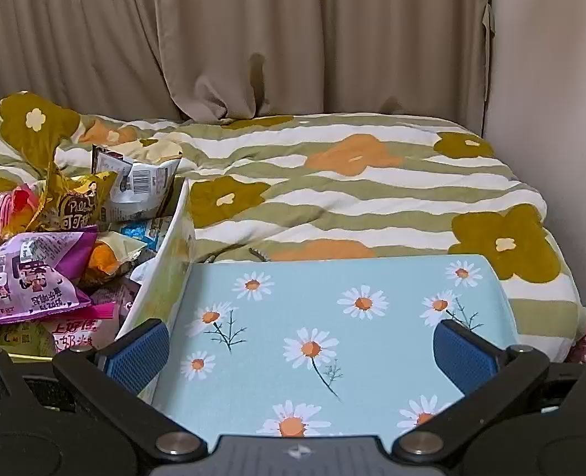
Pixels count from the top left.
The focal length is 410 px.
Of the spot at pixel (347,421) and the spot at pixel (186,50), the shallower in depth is the spot at pixel (347,421).
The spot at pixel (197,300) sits fifty-one centimetres from the camera.
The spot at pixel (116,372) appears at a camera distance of ten centimetres.
